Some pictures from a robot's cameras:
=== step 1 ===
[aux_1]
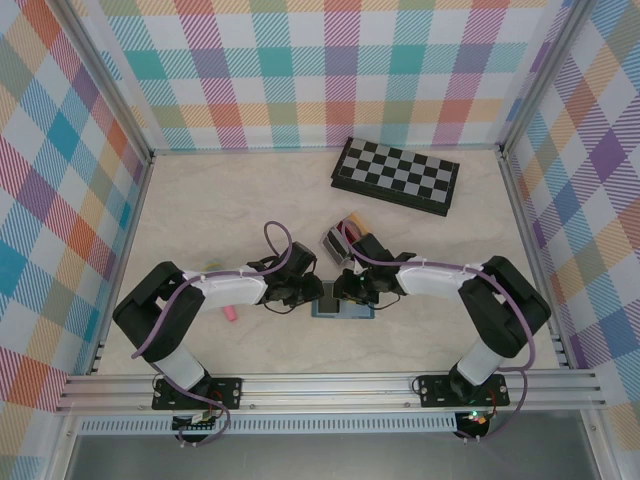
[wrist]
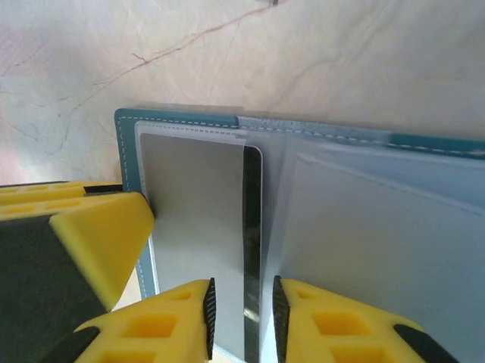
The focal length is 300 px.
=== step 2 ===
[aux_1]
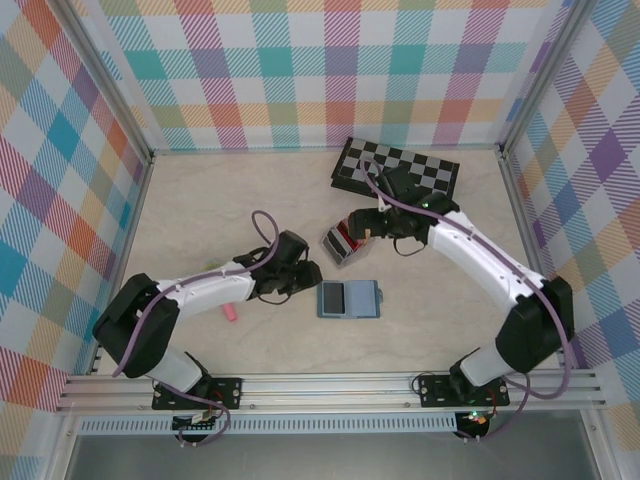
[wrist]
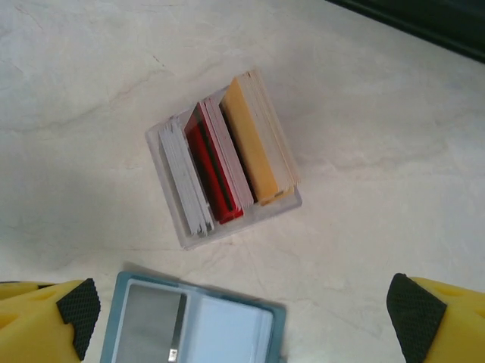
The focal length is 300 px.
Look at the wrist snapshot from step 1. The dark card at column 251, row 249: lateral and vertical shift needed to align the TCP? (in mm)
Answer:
right: 3 mm and up: 3 mm
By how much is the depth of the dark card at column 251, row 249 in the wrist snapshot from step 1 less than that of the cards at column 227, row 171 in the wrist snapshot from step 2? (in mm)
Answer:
106 mm
